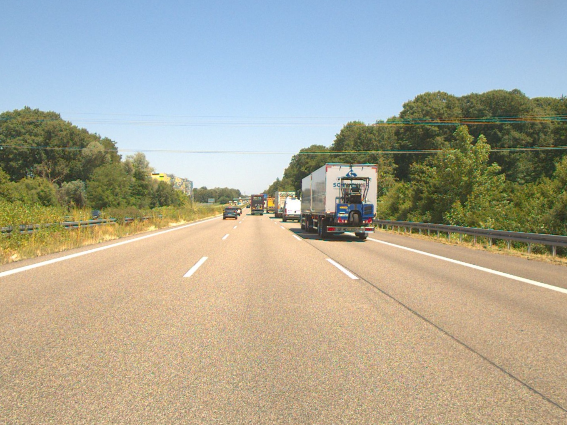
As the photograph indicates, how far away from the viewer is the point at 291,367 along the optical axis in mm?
6462

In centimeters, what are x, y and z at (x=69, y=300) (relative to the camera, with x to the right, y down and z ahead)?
(-345, 135, 1079)

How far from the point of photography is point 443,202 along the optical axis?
45954 mm

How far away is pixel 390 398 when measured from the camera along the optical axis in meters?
5.49

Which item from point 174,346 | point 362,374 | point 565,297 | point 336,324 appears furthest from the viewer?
point 565,297

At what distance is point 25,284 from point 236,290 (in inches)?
160

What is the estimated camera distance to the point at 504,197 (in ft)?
123

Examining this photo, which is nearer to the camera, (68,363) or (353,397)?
(353,397)

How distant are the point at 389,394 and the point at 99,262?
14.2m

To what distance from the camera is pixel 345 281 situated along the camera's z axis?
46.5 ft

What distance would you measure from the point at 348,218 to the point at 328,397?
25.3 m

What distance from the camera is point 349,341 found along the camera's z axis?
780 centimetres

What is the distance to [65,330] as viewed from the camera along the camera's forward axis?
8.24m

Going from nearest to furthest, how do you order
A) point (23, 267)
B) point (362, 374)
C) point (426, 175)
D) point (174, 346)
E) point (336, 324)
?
1. point (362, 374)
2. point (174, 346)
3. point (336, 324)
4. point (23, 267)
5. point (426, 175)

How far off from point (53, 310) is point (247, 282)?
4822 mm

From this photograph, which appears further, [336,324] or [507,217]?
[507,217]

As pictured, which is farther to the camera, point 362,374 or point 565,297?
point 565,297

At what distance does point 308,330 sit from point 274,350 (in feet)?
4.09

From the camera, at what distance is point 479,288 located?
1316 cm

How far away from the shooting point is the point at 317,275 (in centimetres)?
1539

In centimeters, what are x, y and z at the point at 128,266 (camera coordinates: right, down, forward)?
(-393, 131, 1696)

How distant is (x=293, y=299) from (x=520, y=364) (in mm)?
4944

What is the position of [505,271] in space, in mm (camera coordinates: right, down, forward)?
(5542, 1391, 16891)
